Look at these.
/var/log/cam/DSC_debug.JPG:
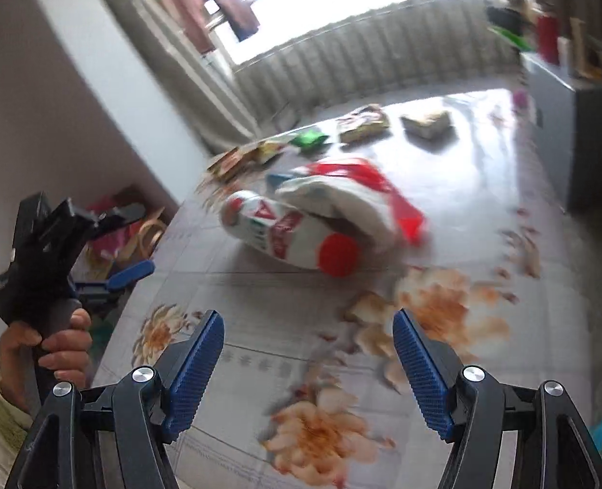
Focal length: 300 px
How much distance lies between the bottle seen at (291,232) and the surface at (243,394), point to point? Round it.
15 centimeters
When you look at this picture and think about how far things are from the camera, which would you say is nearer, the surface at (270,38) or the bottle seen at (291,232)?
the bottle seen at (291,232)
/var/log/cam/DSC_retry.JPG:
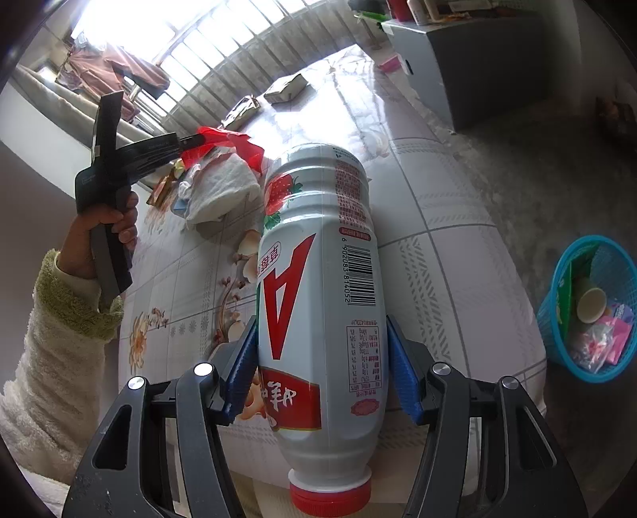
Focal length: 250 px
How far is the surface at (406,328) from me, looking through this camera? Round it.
11 centimeters
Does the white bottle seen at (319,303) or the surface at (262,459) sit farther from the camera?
the surface at (262,459)
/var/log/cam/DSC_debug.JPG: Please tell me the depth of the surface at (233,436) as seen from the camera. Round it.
20 centimeters
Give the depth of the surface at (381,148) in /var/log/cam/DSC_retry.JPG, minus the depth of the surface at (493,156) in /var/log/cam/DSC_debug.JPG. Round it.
-11 centimeters
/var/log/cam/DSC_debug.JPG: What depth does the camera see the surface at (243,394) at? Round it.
22 centimeters
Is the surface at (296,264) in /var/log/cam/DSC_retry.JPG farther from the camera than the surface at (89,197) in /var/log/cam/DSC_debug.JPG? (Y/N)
N
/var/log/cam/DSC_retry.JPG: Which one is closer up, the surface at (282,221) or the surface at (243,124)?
the surface at (282,221)
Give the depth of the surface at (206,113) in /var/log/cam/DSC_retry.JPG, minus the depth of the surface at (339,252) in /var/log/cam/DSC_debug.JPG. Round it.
143 centimeters
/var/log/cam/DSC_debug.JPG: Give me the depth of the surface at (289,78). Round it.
200 centimeters
